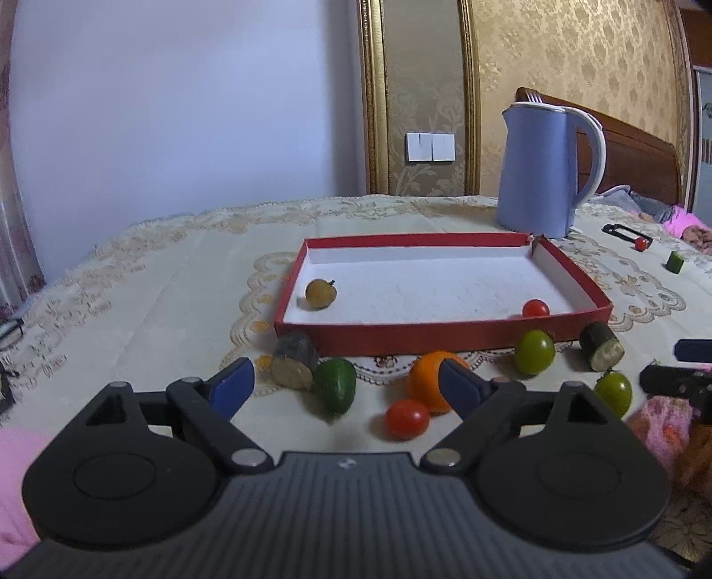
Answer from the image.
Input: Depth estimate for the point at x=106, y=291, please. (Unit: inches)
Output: 14.8 inches from the camera.
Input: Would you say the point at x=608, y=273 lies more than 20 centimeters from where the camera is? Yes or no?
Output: Yes
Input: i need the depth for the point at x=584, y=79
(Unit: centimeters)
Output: The point at x=584, y=79 sits about 101.9 centimeters away.
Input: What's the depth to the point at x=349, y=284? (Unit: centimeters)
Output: Roughly 36.2 centimeters.
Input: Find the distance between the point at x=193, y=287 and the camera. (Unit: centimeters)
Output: 38.0 centimeters, roughly.
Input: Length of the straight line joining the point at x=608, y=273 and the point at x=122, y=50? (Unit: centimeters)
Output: Close to 129.5 centimeters.
